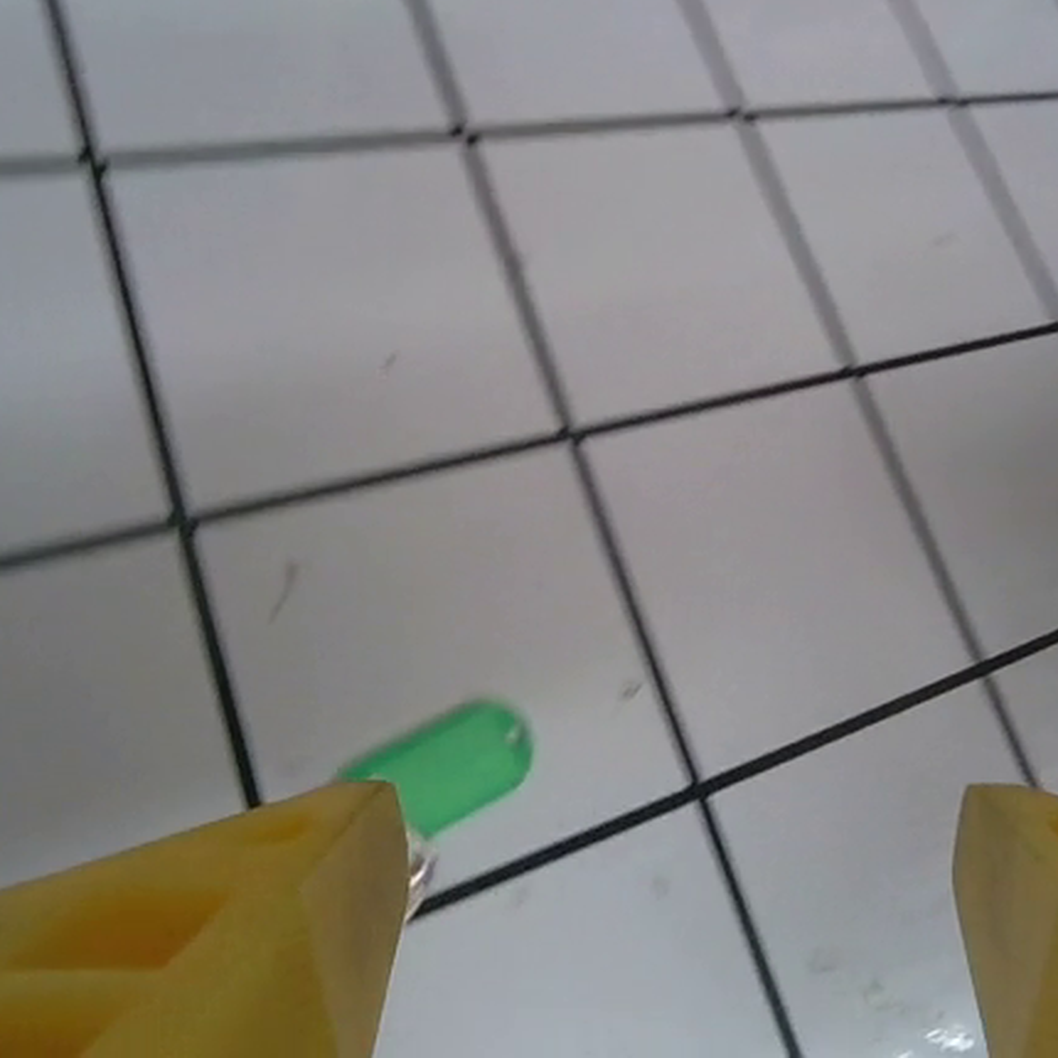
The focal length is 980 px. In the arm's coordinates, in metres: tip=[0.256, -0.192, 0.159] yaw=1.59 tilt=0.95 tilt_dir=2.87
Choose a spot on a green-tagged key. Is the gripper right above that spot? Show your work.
Green-tagged key: at (456, 763)
Spot straight below the gripper: (429, 875)
Offset right in the image ~ 0.003 m
Offset up in the image ~ 0.024 m
Image right, in the arm's axes = (cos(yaw), sin(yaw)) = (cos(1.59), sin(1.59)) = (-0.019, 1.000)
Image up, in the arm's axes = (-sin(yaw), cos(yaw)) = (-1.000, -0.019)
Move = offset right * image right + offset up * image up = 0.003 * (-0.019, 1.000) + 0.024 * (-1.000, -0.019) = (-0.024, 0.003) m
New position = tip + move = (0.256, -0.192) + (-0.024, 0.003) = (0.232, -0.189) m
Distance to move = sqrt((-0.024)**2 + 0.003**2) = 0.024 m
Lined up (within 0.02 m)? 0.024 >= 0.02, so no
